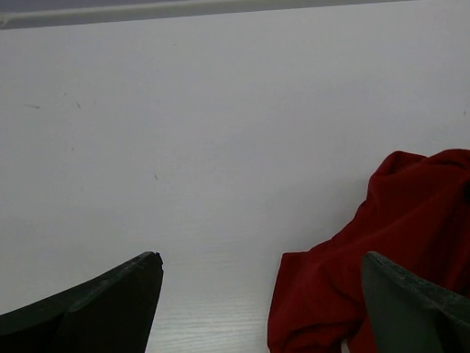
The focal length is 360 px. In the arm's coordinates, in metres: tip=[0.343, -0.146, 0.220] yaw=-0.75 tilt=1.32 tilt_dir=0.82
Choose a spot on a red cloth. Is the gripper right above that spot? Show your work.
Red cloth: pixel (414, 218)
Spot straight below the gripper: (270, 322)
Offset right in the picture ~ 0.102 m
Offset up in the picture ~ 0.057 m
Picture right, in the arm's axes = (cos(yaw), sin(yaw)) = (cos(-0.75), sin(-0.75)) = (0.732, -0.682)
Picture up, in the arm's axes = (-sin(yaw), cos(yaw)) = (0.682, 0.732)
Move = offset right * picture right + offset up * picture up = 0.102 * (0.732, -0.682) + 0.057 * (0.682, 0.732) = (0.114, -0.028) m
Goal = tip + move = (0.343, -0.146) + (0.114, -0.028) = (0.457, -0.174) m
Length of the move = sqrt(0.114**2 + (-0.028)**2) = 0.117 m
Lined up (within 0.02 m)? 0.117 >= 0.02, so no
